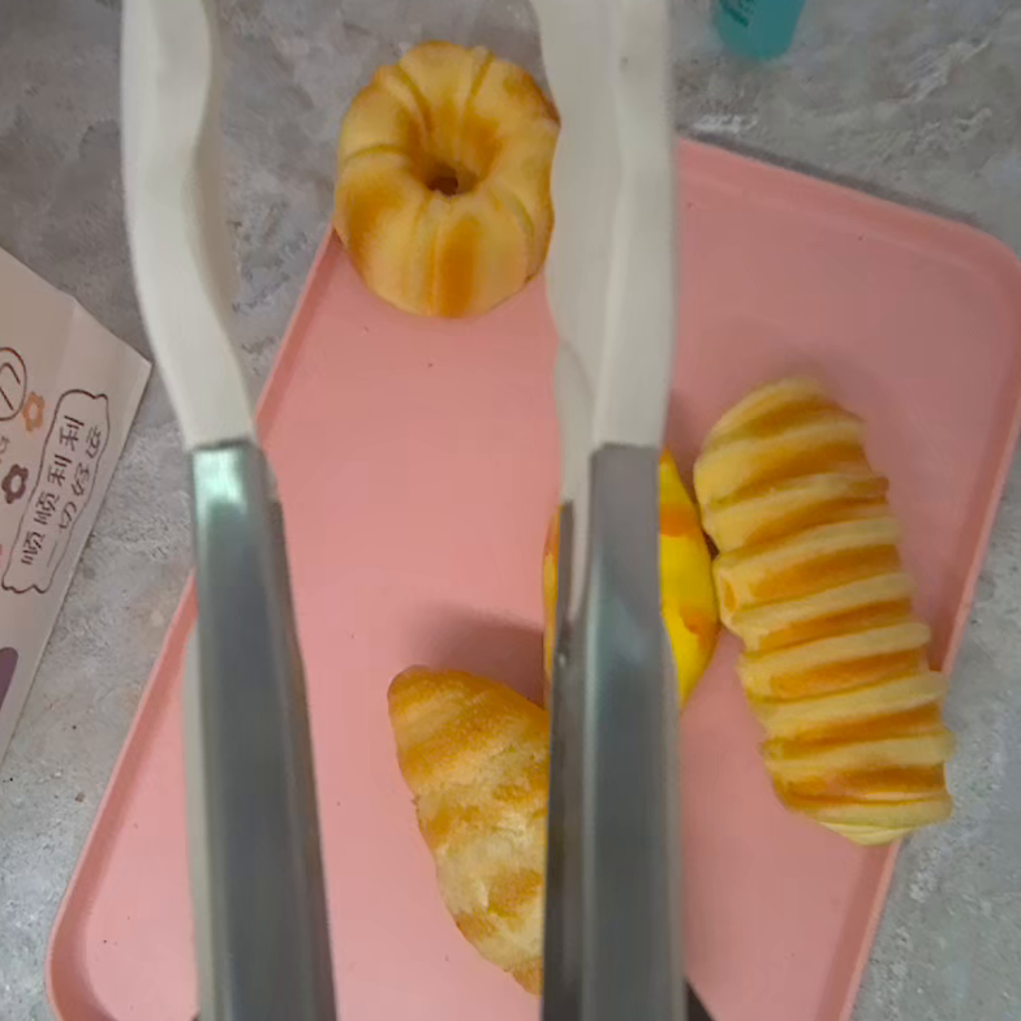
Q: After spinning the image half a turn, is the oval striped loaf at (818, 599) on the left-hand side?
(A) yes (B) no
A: (A) yes
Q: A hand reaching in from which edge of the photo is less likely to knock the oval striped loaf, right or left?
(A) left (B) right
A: (A) left
